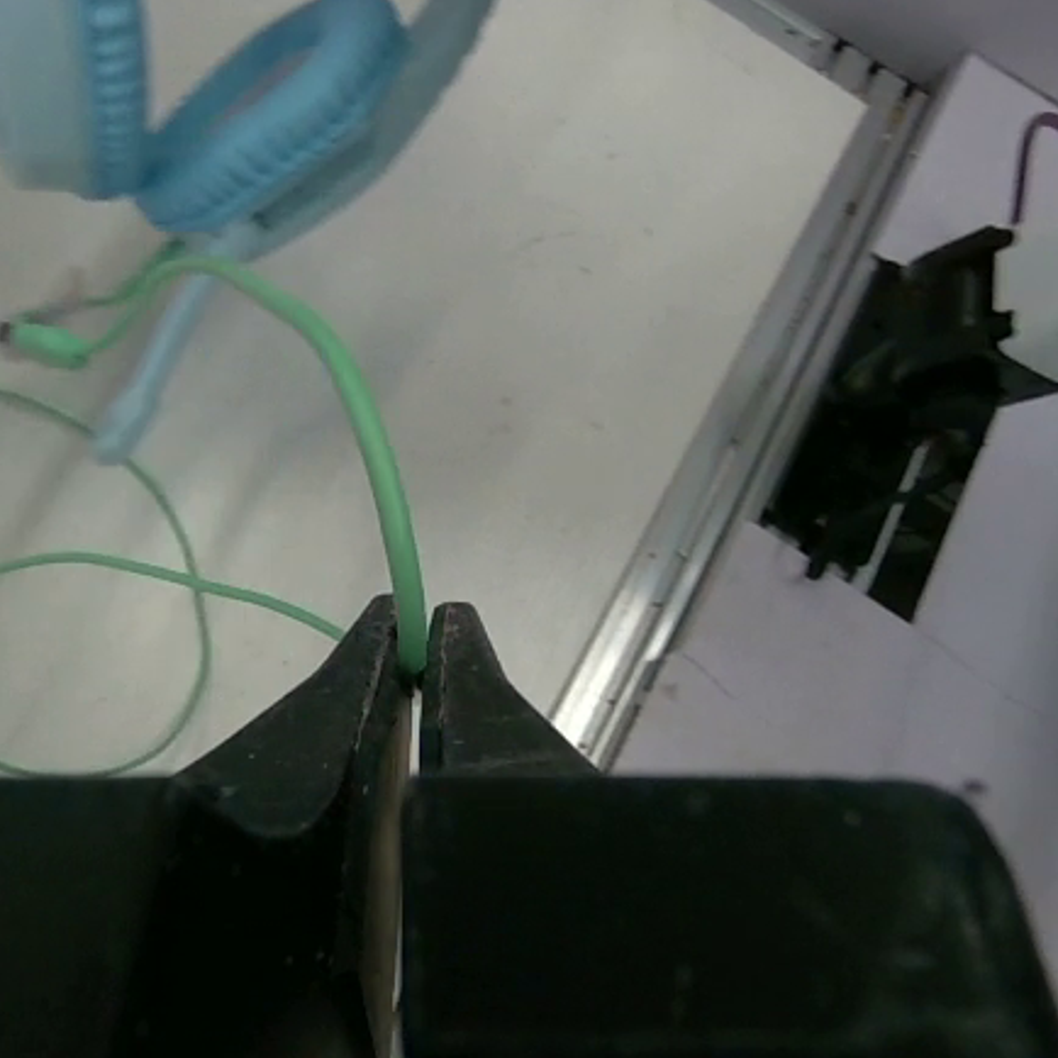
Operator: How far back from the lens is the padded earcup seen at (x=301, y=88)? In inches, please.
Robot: 12.6 in
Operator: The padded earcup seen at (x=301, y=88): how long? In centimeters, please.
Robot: 11.3 cm
